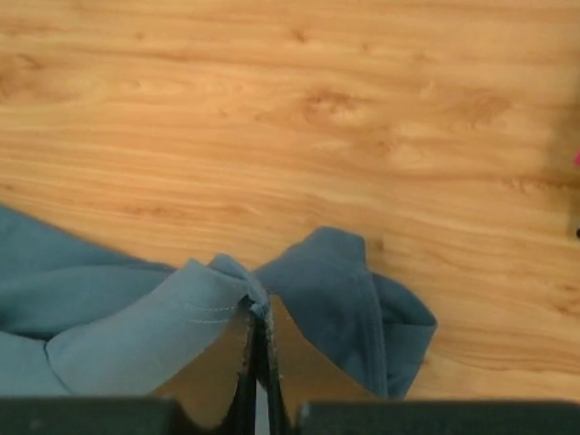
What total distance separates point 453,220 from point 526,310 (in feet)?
0.249

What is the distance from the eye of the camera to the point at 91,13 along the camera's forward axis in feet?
1.608

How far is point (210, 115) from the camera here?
42.7 centimetres

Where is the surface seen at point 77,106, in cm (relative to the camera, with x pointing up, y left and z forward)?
(9.9, 19.1, 45.4)

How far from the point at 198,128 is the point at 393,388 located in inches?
9.92

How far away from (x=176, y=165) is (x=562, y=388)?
0.315 meters

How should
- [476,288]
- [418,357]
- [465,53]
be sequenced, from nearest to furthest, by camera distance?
[418,357], [476,288], [465,53]

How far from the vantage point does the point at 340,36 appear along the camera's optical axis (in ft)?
1.424

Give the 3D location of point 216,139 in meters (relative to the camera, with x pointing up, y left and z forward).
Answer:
(0.063, 0.060, 0.418)

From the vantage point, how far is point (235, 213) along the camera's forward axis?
39.2 centimetres

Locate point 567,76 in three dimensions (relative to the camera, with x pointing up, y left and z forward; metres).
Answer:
(0.104, -0.204, 0.389)

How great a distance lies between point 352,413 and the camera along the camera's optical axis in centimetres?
3.3

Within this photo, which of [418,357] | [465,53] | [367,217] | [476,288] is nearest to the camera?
[418,357]

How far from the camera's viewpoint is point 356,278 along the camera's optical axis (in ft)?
1.035

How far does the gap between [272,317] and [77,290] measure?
27.8 cm

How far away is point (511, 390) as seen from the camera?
0.320m

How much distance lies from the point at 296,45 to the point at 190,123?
110mm

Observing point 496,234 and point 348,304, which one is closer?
point 348,304

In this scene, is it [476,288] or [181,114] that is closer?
[476,288]

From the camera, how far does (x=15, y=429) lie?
3.2cm

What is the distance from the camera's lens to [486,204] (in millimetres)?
365

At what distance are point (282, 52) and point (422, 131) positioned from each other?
137mm
